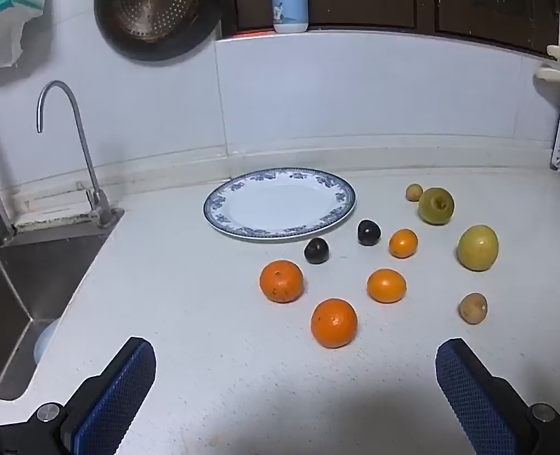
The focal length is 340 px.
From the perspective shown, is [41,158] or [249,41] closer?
[249,41]

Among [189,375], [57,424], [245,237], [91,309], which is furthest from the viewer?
[245,237]

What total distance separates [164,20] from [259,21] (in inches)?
7.00

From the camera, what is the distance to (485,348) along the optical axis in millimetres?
243

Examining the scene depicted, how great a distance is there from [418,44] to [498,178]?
28.7cm

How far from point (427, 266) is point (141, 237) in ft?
1.231

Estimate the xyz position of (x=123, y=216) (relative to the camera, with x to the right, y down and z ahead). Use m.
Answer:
(-0.256, -0.020, 0.514)

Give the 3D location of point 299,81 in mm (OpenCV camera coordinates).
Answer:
(30, -241, 524)

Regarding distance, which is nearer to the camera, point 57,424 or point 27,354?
point 57,424

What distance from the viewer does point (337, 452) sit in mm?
189

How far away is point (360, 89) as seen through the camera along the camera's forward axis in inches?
20.95

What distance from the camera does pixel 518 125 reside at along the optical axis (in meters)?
0.559

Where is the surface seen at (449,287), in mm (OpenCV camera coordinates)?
(174, 60, 316)

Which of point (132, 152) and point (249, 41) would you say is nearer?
point (249, 41)

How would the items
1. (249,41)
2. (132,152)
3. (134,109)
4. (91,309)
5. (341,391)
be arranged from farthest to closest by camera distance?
(132,152) → (134,109) → (249,41) → (91,309) → (341,391)

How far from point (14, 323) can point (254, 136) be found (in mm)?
628

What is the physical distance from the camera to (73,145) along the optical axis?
550 mm

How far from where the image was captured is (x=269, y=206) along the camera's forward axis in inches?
19.37

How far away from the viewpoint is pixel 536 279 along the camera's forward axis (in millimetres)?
304

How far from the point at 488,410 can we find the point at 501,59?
67.3cm

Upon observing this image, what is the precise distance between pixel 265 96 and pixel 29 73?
1.519 ft

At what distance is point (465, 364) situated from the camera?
8.2 cm

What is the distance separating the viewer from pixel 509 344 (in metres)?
0.240
